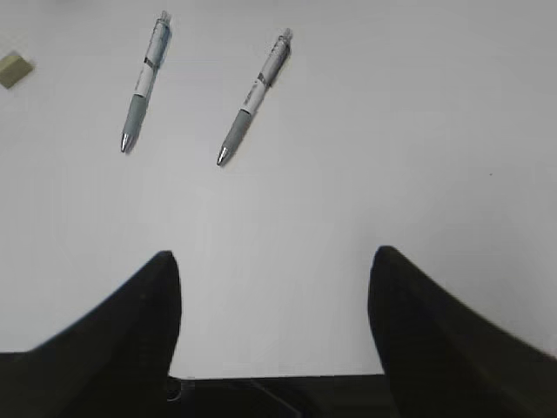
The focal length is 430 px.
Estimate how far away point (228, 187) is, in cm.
37.3
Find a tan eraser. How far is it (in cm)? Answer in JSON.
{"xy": [14, 67], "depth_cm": 40.9}
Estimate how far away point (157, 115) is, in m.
0.40
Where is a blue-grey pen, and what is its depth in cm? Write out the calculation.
Pixel: (279, 54)
Edge pixels: (219, 166), (291, 31)
Size in the image = √((291 - 219)² + (166 - 31)²) = 153 px
Real size ≈ 14.8 cm
Depth = focal length × real size / size in the image = 430 × 14.8 / 153 = 41.6 cm
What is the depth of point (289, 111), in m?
0.39
